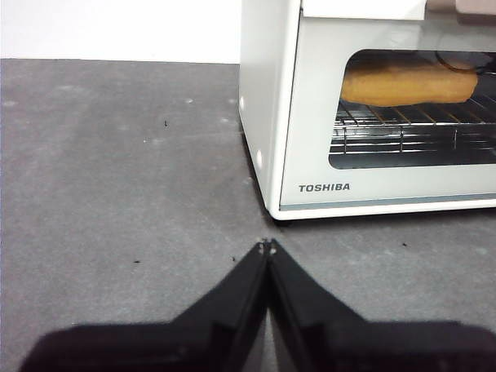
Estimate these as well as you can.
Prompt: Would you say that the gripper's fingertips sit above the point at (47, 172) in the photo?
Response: No.

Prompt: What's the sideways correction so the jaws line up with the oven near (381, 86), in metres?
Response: 0.075 metres to the right.

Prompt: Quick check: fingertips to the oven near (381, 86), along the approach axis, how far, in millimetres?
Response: About 149 millimetres, forward only.

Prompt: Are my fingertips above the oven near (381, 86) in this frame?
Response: No.

